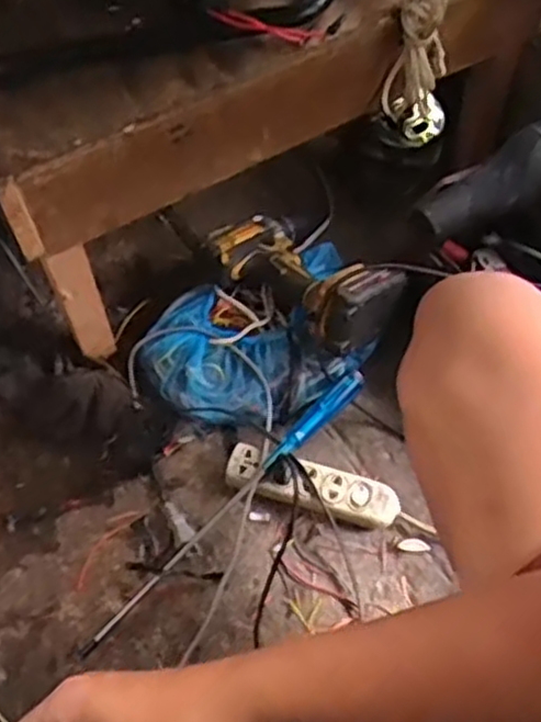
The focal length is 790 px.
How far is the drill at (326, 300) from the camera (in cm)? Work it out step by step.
Edges: (206, 243), (390, 320)
True size ≈ 22.9 cm
Size in pixels = √((390 - 206)² + (320 - 243)²) = 199 px
Depth = focal length · true size / size in pixels = 790 · 22.9 / 199 = 90.9 cm
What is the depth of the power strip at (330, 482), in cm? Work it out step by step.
Edges: (228, 461), (399, 513)
True size ≈ 19.0 cm
Size in pixels = √((399 - 228)² + (513 - 461)²) = 179 px
Depth = focal length · true size / size in pixels = 790 · 19.0 / 179 = 83.9 cm
